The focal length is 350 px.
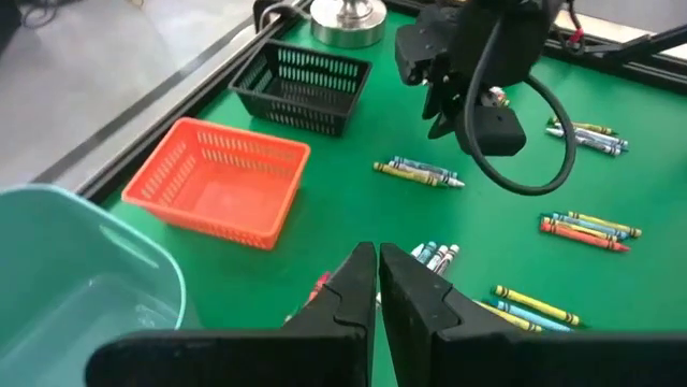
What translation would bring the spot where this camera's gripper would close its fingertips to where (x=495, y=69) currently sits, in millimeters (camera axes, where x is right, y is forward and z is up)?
(98, 141, 111)

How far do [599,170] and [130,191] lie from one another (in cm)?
54.1

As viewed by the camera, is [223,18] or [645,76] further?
[223,18]

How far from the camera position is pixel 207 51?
6.624 ft

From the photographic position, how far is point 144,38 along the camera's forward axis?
6.790 feet

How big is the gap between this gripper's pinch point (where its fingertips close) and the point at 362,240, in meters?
0.264

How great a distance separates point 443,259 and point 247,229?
0.196 metres

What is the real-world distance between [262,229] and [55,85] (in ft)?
6.950

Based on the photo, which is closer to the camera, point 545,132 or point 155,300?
point 155,300

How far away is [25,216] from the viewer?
0.262 metres

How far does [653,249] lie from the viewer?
37.7 cm

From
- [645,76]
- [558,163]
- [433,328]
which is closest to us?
[433,328]

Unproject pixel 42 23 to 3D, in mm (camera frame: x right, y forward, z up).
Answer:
(-1860, 2110, 1061)

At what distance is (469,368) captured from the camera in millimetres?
47

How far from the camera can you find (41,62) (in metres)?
1.897

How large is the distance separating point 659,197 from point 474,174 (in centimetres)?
22.5

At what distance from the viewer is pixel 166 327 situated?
1.010 feet

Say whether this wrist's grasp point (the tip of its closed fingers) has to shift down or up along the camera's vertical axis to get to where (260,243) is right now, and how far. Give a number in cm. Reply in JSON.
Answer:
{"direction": "down", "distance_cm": 2.7}

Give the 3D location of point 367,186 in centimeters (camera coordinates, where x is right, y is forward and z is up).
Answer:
(2.5, 41.2, 1.2)

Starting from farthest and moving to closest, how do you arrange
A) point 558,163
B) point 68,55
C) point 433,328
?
point 68,55 → point 558,163 → point 433,328

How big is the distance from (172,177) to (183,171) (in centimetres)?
1.7

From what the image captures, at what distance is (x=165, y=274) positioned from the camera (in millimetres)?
259

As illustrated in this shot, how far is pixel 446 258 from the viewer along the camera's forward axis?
35.5 centimetres

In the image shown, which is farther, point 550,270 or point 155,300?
point 550,270

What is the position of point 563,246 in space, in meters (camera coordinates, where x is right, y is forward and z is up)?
(0.235, 0.375, -0.054)

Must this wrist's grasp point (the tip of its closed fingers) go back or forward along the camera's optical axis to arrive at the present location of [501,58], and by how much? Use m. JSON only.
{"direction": "forward", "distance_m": 0.132}

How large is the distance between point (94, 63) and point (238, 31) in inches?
32.15
